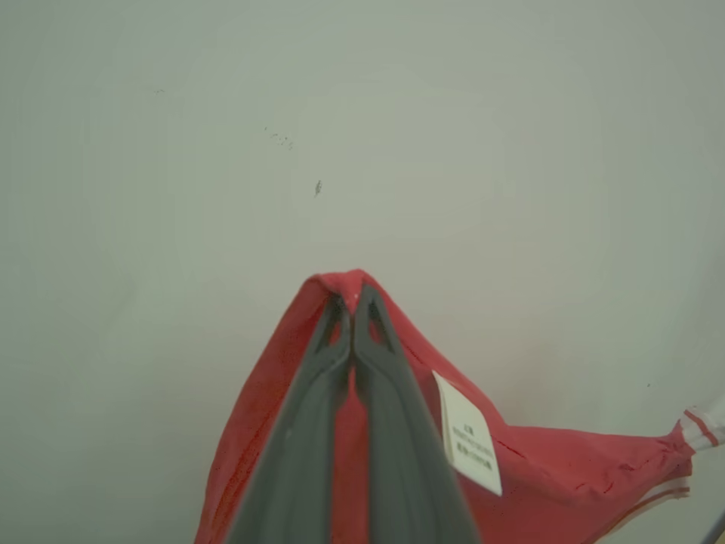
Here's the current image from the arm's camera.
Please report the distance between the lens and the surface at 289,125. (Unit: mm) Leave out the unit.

230

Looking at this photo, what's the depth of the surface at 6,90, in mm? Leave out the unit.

165

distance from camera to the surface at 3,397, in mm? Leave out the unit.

194

